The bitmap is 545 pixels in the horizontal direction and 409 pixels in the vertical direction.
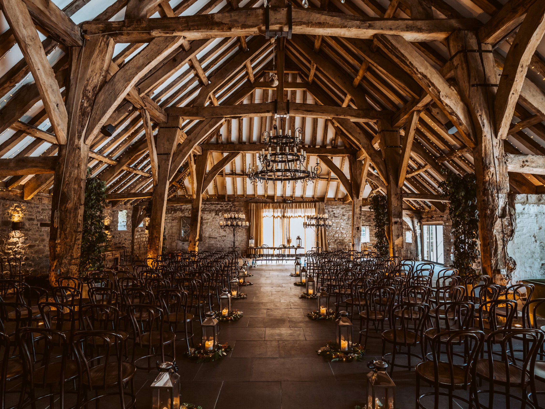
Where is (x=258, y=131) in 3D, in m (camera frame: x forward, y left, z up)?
(13.49, 0.63, 3.15)

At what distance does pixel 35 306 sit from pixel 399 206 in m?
7.59

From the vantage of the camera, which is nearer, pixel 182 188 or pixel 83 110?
pixel 83 110

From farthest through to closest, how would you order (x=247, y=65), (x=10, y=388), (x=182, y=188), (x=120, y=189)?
1. (x=182, y=188)
2. (x=120, y=189)
3. (x=247, y=65)
4. (x=10, y=388)

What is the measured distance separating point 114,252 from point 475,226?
37.0ft

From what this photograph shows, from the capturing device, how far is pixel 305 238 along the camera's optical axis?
17222mm

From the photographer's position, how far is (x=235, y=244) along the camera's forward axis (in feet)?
56.7

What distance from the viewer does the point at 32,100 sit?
17.9ft

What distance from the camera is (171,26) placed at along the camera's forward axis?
4.98m

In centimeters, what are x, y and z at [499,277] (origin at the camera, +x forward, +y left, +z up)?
(444, -325, -105)

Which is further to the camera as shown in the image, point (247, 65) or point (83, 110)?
point (247, 65)

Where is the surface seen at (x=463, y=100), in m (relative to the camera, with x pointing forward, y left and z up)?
(4.71, -2.91, 1.57)

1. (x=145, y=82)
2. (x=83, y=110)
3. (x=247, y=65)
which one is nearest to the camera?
(x=83, y=110)

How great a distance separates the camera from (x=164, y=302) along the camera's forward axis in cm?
398

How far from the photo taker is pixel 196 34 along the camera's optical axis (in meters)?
5.08

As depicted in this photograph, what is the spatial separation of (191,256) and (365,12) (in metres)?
8.00

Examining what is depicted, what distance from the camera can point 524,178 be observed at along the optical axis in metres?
7.33

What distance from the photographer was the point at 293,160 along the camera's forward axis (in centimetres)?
692

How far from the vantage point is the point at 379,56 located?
21.7ft

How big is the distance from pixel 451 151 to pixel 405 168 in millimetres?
1458

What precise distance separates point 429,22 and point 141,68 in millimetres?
4662

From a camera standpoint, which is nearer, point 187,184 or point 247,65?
point 247,65

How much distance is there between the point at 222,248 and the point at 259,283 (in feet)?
28.1
